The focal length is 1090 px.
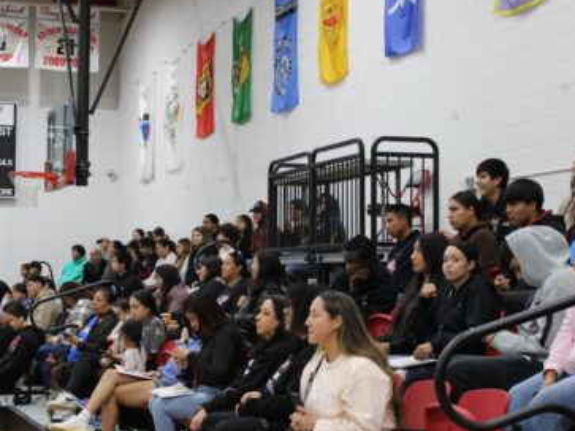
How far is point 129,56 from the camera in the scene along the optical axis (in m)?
18.4

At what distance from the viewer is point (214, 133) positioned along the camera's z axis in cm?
1367

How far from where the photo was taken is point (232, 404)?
541 cm

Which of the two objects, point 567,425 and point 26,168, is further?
point 26,168

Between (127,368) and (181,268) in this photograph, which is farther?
(181,268)

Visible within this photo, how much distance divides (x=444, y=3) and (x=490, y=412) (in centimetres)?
503

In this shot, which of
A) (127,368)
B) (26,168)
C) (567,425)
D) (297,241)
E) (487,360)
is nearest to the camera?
(567,425)

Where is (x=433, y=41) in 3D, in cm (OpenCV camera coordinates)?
(114, -135, 858)

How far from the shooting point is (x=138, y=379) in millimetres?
7110

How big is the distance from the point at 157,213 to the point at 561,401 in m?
13.0

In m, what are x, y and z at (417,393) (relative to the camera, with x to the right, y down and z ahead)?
(0.52, 0.72, 4.42)

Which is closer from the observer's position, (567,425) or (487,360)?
(567,425)

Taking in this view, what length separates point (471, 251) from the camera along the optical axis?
5.10m

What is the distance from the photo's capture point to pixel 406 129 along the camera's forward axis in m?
8.99

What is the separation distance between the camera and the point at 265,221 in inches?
416

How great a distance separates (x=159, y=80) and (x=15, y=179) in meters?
3.43

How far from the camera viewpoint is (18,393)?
409 inches

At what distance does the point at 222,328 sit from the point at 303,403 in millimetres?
1572

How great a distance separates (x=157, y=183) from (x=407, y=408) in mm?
12240

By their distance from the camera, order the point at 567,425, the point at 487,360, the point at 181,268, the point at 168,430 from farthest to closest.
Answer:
the point at 181,268, the point at 168,430, the point at 487,360, the point at 567,425

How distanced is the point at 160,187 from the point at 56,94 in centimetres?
363

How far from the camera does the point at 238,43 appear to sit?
1277 centimetres

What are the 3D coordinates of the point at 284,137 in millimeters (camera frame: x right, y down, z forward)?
(-35, -829, 11509)
